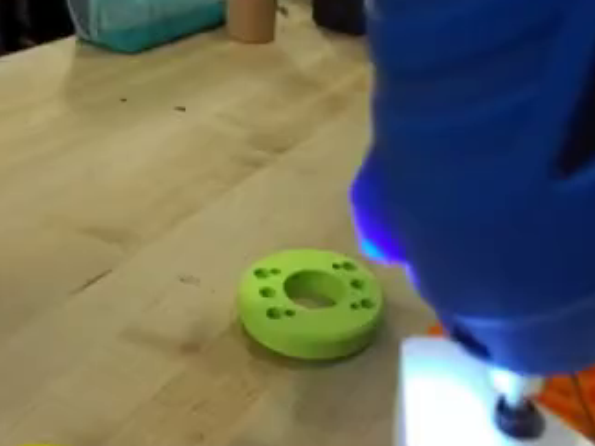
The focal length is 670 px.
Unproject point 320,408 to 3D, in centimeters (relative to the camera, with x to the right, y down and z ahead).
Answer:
(1.3, 9.9, 35.3)

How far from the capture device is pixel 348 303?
0.396 meters

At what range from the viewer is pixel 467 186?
0.085 m

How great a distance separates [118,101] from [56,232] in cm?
21.5

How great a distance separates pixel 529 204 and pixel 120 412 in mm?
302

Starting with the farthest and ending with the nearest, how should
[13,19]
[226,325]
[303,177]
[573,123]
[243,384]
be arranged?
[13,19] > [303,177] > [226,325] > [243,384] > [573,123]

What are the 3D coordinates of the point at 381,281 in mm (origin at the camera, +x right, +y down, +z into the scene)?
(57, 40, 449)

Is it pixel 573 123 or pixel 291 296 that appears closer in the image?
pixel 573 123

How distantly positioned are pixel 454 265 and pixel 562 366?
2.4 centimetres

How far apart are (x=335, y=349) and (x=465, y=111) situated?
0.308 meters

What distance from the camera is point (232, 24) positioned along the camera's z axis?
814mm

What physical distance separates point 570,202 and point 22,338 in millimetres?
358

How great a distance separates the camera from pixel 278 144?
1.988 feet

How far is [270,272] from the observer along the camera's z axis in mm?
416

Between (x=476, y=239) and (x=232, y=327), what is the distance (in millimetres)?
323

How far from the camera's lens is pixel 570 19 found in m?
0.070

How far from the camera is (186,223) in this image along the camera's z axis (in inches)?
19.26

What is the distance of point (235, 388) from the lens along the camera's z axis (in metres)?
0.360

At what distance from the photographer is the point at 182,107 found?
64.8 centimetres

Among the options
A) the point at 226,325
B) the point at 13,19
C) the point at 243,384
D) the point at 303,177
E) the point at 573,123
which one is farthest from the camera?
the point at 13,19

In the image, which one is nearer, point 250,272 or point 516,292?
point 516,292

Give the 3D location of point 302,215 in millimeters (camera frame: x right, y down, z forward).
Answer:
(5, -5, 510)

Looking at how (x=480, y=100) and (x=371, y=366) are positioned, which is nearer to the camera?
(x=480, y=100)
